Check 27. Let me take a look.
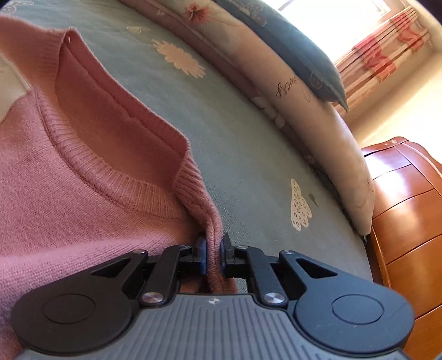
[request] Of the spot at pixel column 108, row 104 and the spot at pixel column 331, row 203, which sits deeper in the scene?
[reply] As for the spot at pixel column 108, row 104 and the spot at pixel column 331, row 203, the farther away is the spot at pixel column 331, row 203.
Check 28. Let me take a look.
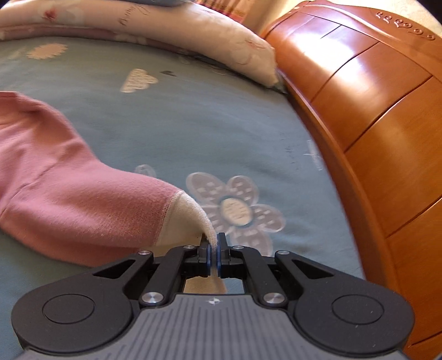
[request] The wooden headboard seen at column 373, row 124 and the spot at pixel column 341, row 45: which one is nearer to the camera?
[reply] The nearer to the camera, of the wooden headboard seen at column 373, row 124 and the spot at pixel column 341, row 45, is the wooden headboard seen at column 373, row 124.
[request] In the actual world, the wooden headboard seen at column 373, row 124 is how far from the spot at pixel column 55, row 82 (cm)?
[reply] From the wooden headboard seen at column 373, row 124 to the spot at pixel column 55, row 82 it is 76.0cm.
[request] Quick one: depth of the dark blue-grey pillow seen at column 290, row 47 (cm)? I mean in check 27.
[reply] The camera is separated from the dark blue-grey pillow seen at column 290, row 47 by 46.2cm.
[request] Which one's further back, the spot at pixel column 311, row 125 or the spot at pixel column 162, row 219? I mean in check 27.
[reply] Ranking the spot at pixel column 311, row 125 and the spot at pixel column 162, row 219 by depth, the farther comes out as the spot at pixel column 311, row 125.
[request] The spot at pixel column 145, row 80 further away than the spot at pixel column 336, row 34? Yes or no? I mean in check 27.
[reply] no
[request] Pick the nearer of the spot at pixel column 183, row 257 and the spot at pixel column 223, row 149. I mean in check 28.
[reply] Out of the spot at pixel column 183, row 257 and the spot at pixel column 223, row 149, closest to the camera is the spot at pixel column 183, row 257.
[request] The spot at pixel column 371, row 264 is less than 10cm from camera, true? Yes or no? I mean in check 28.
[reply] no
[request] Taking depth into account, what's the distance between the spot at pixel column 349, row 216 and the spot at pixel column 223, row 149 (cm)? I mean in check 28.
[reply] The estimated distance from the spot at pixel column 223, row 149 to the spot at pixel column 349, row 216 is 33.1cm.
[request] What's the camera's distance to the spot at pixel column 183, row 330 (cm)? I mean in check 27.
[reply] Seen from the camera, the spot at pixel column 183, row 330 lies at a depth of 4.5cm.
